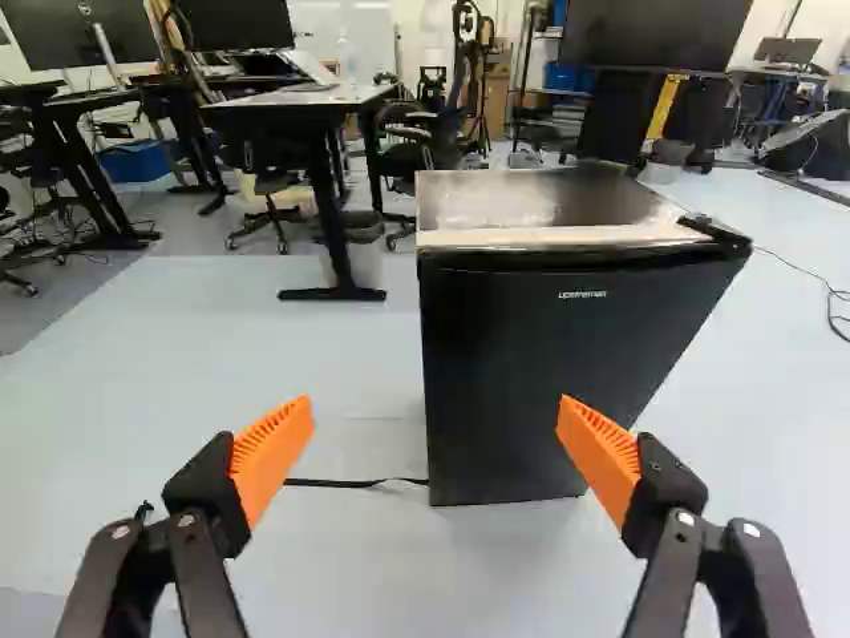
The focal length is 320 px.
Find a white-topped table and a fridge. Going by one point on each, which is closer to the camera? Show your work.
White-topped table: at (298, 100), depth ~ 91.4 cm
Fridge: at (551, 359), depth ~ 53.3 cm
Comparison: 53.3 < 91.4
Closer to the camera: fridge
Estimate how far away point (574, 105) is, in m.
4.052
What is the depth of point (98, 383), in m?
1.248
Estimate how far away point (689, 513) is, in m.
0.106
